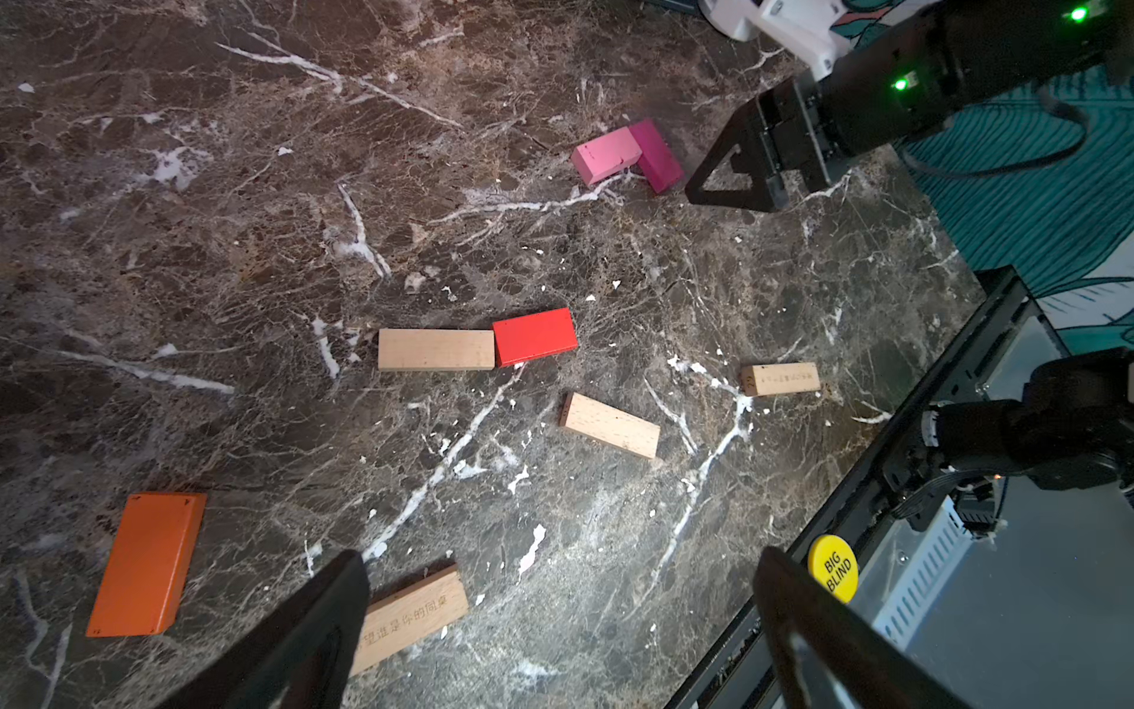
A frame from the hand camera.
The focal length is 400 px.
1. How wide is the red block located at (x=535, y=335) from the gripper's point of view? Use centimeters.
around 3.1 centimeters
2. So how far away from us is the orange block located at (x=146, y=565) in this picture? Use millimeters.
around 199 millimeters
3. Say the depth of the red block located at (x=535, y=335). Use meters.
around 0.291 meters
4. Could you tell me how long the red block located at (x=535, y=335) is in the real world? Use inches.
around 2.4 inches
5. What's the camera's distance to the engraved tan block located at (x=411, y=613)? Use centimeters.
around 23.0 centimeters
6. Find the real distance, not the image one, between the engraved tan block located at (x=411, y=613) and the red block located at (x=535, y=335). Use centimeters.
around 17.7 centimeters
